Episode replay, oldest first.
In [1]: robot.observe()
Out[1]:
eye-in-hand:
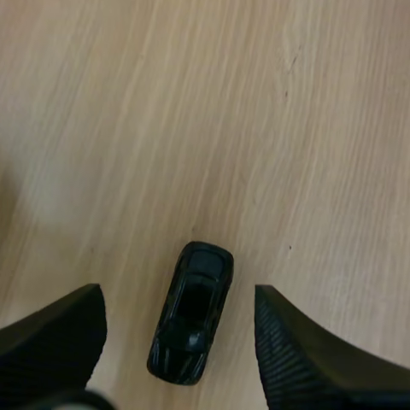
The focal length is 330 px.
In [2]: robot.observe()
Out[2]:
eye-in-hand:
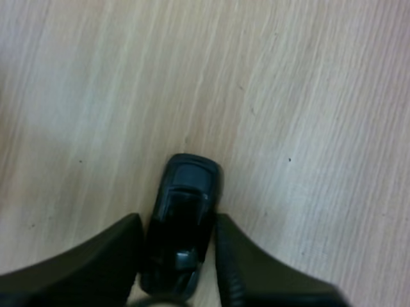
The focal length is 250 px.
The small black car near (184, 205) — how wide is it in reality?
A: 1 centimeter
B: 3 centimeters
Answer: B
